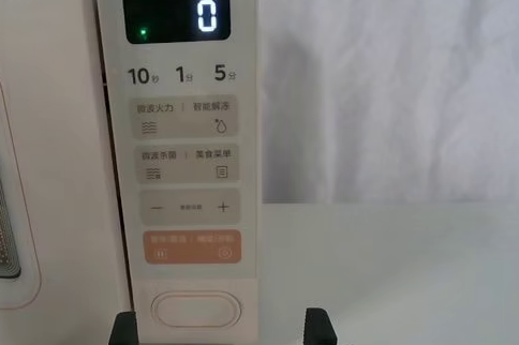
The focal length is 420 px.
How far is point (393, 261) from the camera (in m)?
0.390
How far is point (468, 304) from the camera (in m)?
0.331
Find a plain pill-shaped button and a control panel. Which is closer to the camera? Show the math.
Plain pill-shaped button: pixel (197, 309), depth ≈ 27.3 cm
Control panel: pixel (180, 138), depth ≈ 23.1 cm
Comparison: 23.1 < 27.3
Closer: control panel
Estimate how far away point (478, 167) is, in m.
0.566
